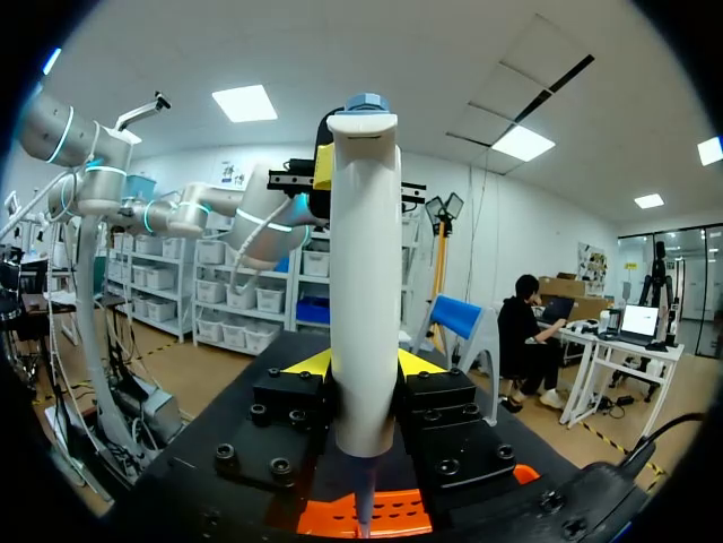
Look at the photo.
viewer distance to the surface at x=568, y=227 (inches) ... 117
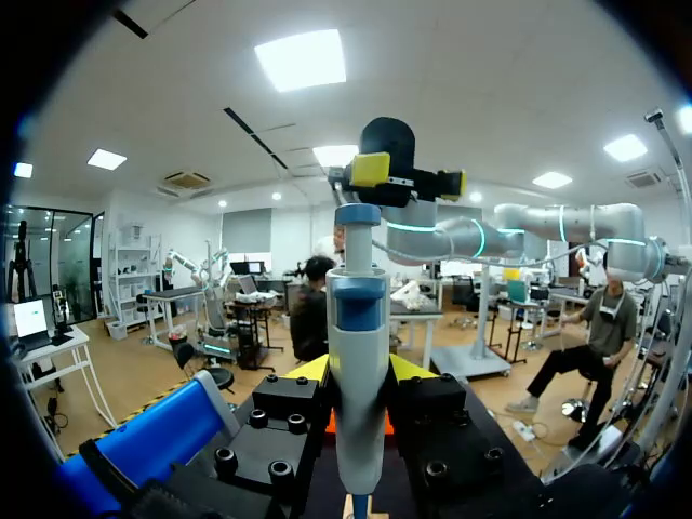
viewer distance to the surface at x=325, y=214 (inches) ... 212
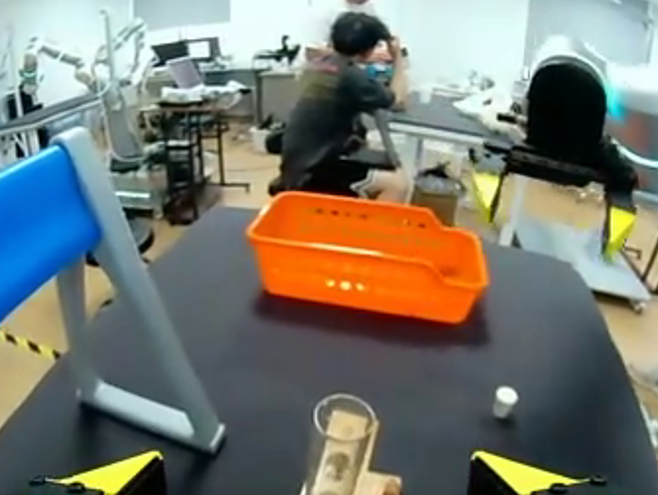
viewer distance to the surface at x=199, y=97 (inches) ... 83
